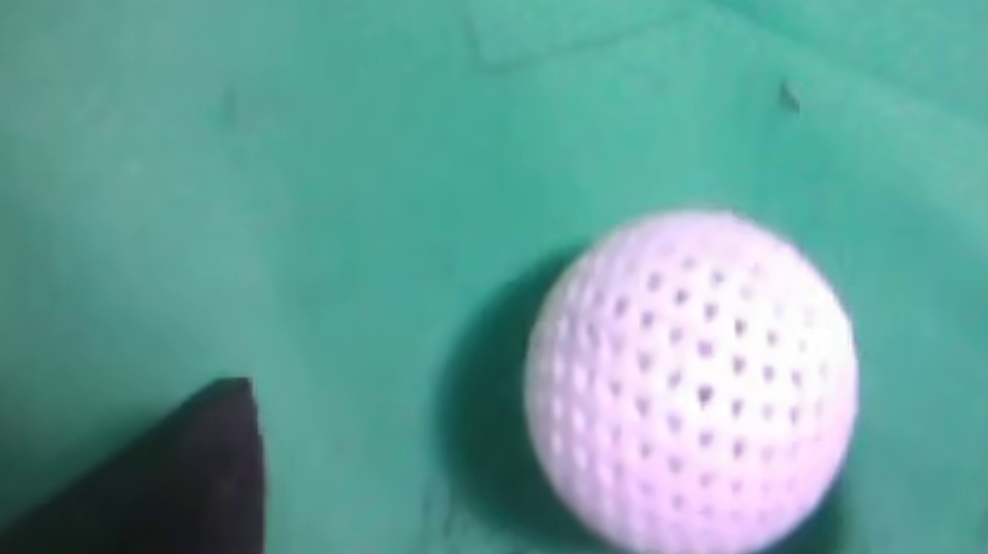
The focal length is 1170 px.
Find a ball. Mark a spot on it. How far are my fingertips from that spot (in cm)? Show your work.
Where the fingertips would meet: pixel (633, 369), depth ~ 12.1 cm
Ball: pixel (695, 385), depth ~ 13.7 cm
Forward = object depth - fingertip depth = 13.7 - 12.1 = 1.6 cm
Right of the fingertips ~ 0.7 cm
Down from the fingertips ~ 0.5 cm
Straight-line distance = sqrt(forward**2 + right**2 + down**2) = sqrt(1.6**2 + 0.7**2 + 0.5**2) = 1.8 cm
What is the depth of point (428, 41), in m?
0.177
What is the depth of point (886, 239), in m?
0.171
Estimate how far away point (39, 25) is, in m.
0.181
